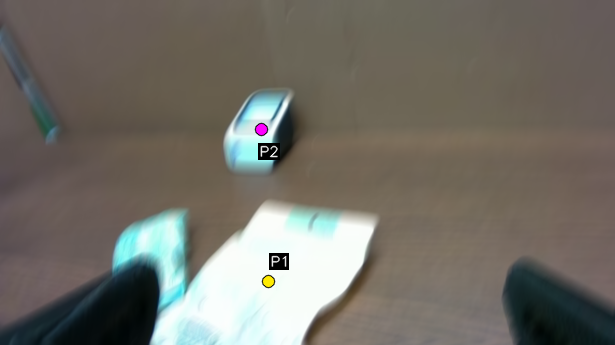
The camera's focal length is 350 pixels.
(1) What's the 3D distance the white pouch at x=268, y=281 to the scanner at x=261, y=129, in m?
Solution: About 0.294 m
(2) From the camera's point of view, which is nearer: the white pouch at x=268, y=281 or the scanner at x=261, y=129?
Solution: The white pouch
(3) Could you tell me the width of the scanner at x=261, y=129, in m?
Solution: About 0.113 m
